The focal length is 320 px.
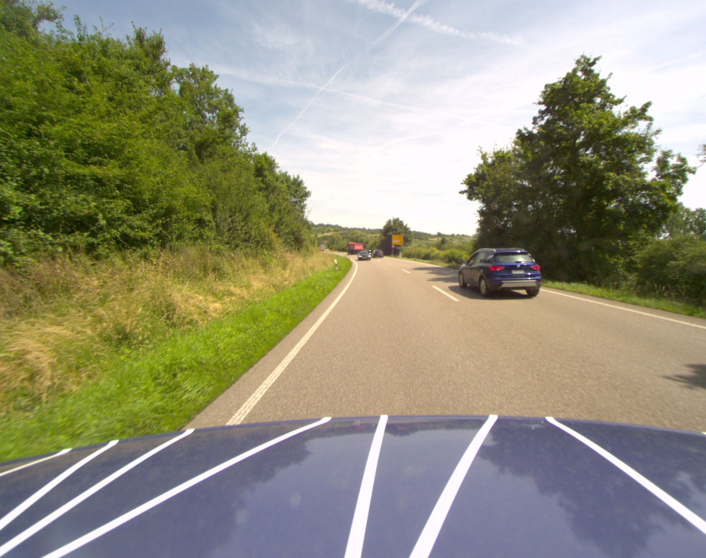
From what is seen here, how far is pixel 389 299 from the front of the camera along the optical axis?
35.7 ft

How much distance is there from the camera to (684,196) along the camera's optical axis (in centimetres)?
1134

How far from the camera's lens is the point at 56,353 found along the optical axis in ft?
16.3

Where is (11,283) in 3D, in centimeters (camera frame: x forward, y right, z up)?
(672, -627, -4)

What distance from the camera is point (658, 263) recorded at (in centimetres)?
2921

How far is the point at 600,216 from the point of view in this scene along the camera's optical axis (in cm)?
1302

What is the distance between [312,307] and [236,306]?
2348 millimetres

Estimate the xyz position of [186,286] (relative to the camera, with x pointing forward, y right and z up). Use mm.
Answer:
(10231, -4853, -196)

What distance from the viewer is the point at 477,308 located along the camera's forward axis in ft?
28.6

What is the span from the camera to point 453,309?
28.8ft

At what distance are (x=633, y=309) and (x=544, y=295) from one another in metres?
2.82

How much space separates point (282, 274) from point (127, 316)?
10.7 metres

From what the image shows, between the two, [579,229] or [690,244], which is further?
[690,244]

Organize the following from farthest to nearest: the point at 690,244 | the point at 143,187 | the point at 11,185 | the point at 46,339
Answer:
the point at 690,244 > the point at 143,187 > the point at 11,185 > the point at 46,339

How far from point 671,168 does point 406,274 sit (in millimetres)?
13691

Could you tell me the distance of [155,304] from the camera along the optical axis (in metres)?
6.77

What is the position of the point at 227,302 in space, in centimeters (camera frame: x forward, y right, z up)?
(959, -345, -64)

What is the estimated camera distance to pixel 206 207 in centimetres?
1411

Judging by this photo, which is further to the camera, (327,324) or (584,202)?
(584,202)

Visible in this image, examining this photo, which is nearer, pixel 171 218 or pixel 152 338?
pixel 152 338

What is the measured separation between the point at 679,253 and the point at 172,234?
4063 centimetres

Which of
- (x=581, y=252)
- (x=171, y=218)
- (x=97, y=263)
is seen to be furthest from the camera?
(x=581, y=252)

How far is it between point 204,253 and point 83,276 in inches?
180
